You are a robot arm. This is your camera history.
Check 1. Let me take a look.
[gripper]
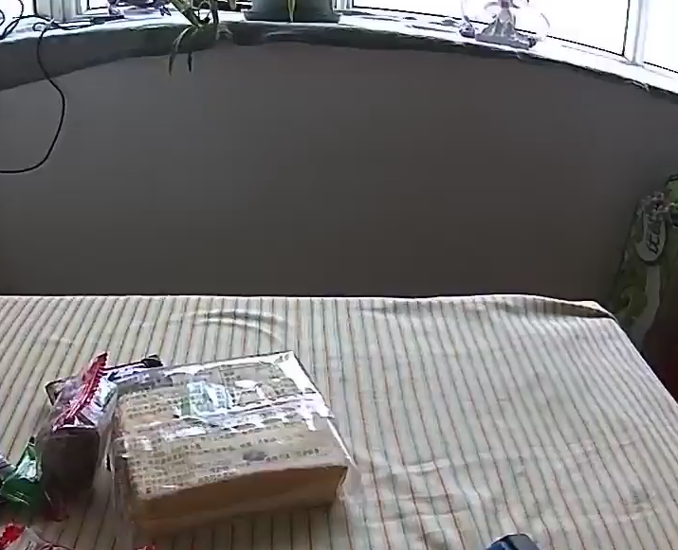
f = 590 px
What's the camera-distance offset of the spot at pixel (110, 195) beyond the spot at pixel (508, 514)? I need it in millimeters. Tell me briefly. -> Roughly 494 mm farther from the camera.
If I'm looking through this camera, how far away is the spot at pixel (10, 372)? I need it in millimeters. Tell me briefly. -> It's about 340 mm away.
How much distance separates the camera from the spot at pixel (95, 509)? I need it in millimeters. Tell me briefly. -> Close to 256 mm.
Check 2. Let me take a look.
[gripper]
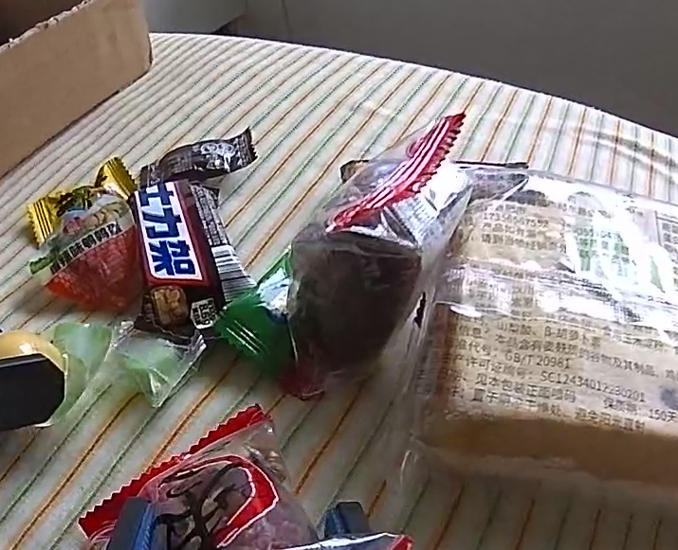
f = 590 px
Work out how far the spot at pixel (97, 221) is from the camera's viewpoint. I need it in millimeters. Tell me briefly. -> Roughly 192 mm.
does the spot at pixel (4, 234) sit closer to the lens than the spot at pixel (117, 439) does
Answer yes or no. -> no
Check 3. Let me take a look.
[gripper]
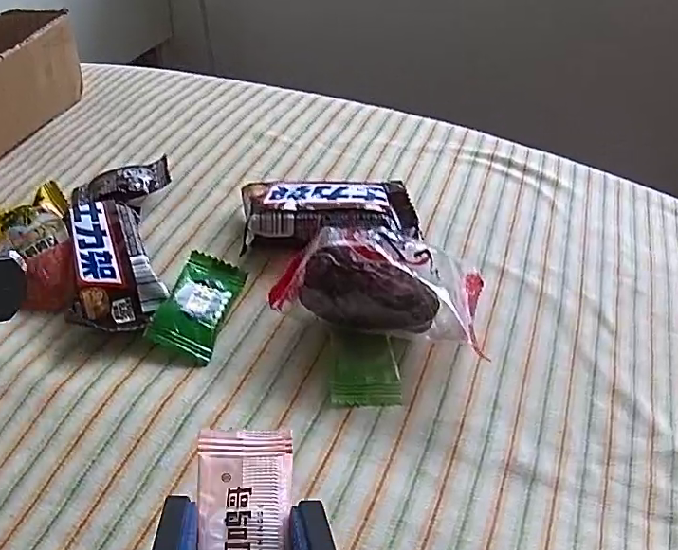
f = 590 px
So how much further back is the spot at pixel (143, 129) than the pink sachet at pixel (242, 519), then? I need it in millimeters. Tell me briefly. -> Looks like 210 mm.
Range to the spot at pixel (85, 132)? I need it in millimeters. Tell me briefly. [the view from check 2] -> It's 280 mm away.
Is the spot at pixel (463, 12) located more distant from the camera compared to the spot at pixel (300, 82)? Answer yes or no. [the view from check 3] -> no
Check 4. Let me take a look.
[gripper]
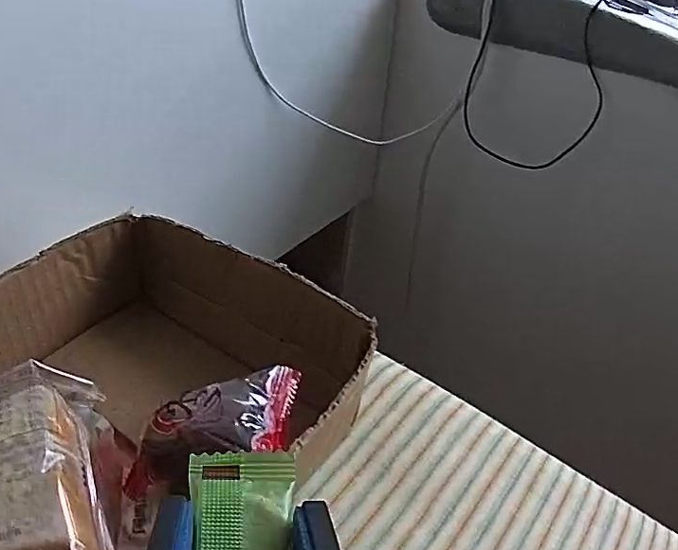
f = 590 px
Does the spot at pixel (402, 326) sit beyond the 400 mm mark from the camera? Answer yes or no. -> yes
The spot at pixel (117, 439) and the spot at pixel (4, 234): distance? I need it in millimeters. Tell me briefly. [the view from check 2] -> Roughly 127 mm.
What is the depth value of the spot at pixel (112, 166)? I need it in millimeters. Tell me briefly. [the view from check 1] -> I'd estimate 758 mm.
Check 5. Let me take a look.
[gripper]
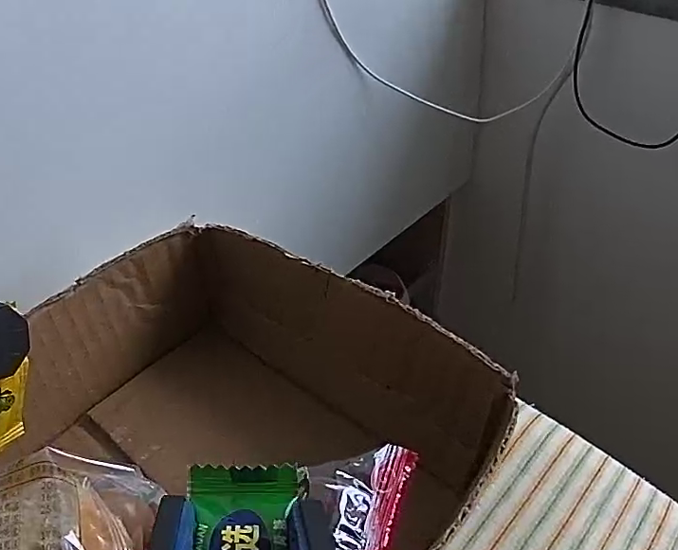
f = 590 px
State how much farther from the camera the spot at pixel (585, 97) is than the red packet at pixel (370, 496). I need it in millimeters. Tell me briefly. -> I'd say 354 mm.
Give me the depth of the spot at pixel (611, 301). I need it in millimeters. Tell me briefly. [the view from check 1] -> The spot at pixel (611, 301) sits about 927 mm away.
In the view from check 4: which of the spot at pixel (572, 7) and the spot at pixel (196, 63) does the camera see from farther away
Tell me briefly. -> the spot at pixel (572, 7)
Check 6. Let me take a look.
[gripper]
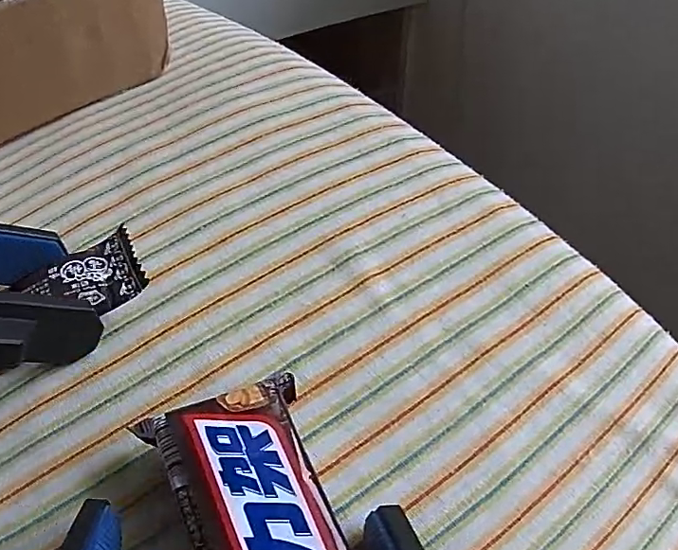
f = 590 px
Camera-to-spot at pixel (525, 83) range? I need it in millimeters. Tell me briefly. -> 580 mm, roughly.
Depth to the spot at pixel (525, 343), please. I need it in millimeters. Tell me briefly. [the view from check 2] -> I'd say 130 mm.
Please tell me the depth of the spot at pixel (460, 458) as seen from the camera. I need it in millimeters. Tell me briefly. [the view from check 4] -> About 277 mm.
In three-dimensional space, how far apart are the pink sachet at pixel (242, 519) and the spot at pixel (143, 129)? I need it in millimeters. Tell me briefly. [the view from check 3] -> Roughly 267 mm in a straight line.
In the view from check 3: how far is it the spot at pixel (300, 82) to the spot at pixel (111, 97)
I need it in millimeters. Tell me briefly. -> 447 mm
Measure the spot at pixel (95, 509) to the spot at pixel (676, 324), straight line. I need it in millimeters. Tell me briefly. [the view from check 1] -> Roughly 899 mm in a straight line.
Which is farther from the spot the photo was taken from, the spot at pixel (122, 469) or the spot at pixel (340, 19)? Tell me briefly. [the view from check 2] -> the spot at pixel (340, 19)
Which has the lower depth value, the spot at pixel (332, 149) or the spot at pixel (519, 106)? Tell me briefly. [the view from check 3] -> The closer one is the spot at pixel (332, 149).
